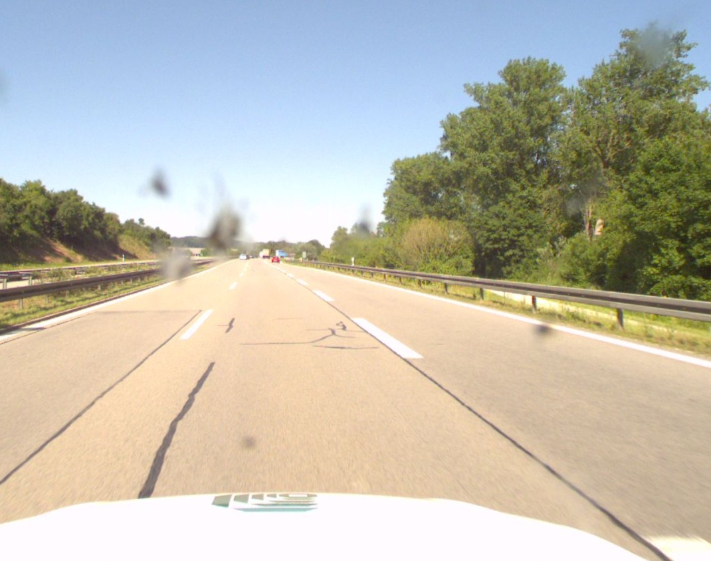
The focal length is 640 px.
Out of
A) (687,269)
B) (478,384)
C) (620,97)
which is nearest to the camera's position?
(478,384)

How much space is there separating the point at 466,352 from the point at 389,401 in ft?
12.0

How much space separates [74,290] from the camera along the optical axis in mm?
20389

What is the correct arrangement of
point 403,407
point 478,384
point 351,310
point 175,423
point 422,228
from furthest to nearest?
point 422,228 → point 351,310 → point 478,384 → point 403,407 → point 175,423

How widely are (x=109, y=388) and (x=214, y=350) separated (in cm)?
307

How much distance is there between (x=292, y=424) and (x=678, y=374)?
17.5 ft

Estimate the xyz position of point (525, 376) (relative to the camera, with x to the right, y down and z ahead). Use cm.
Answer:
(199, 115, 849)

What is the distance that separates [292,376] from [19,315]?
9219mm

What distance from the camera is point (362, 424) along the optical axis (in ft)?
19.3

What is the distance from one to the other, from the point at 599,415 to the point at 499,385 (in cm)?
145

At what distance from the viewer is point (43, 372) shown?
8.16 meters

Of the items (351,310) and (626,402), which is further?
(351,310)

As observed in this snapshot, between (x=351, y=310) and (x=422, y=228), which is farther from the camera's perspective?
(x=422, y=228)

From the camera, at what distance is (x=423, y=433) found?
18.4ft

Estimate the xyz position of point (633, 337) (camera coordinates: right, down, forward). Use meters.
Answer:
(4.77, 0.97, 12.47)

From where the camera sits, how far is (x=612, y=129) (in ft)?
263

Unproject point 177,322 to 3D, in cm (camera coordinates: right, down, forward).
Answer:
(-423, 96, 1452)

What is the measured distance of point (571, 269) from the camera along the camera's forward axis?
6777cm

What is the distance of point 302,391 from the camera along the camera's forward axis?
7.21 m

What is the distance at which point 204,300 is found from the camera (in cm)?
2155

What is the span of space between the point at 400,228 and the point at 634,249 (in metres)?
28.2

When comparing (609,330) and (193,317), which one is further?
(193,317)

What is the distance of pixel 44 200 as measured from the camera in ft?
228
